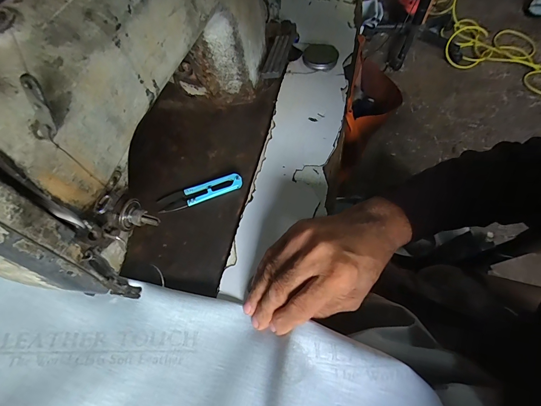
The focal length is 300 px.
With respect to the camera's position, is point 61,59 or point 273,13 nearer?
point 61,59

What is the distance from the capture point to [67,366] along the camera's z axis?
0.880 ft

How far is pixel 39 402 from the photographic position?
254mm

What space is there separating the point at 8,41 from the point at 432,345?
50.1 centimetres

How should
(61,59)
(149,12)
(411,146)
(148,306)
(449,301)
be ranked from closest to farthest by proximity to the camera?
1. (61,59)
2. (149,12)
3. (148,306)
4. (449,301)
5. (411,146)

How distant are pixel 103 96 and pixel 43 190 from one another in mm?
61

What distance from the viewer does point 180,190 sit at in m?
0.365

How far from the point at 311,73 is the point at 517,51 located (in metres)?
1.807

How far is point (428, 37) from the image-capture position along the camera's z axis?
163.2 centimetres

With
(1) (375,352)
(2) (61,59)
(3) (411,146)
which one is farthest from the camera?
(3) (411,146)

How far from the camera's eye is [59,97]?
0.143m

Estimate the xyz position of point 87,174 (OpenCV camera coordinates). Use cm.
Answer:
(-10.4, -1.6, 17.0)

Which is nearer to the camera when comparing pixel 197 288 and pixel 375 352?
pixel 375 352

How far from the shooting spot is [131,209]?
0.207 m

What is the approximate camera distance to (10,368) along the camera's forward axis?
26.9 centimetres

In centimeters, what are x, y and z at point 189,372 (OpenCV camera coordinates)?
(-7.1, 15.0, 26.4)

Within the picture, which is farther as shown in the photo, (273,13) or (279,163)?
(273,13)

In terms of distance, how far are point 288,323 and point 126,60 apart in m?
0.221

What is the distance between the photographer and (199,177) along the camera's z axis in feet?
1.249

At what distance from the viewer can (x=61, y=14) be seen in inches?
5.98

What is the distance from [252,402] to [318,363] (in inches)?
2.56

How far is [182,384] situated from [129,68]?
0.252 meters

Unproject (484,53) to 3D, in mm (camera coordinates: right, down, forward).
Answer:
(1175, -822, 1637)
